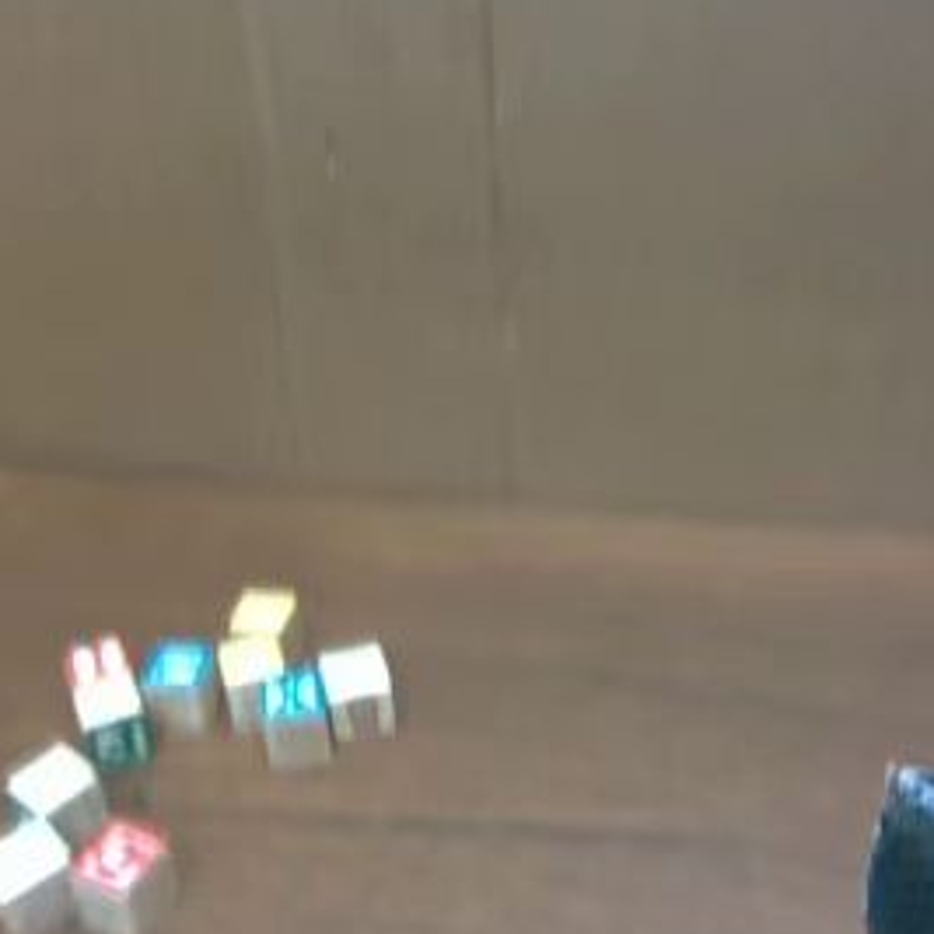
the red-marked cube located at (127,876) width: 4.3 cm
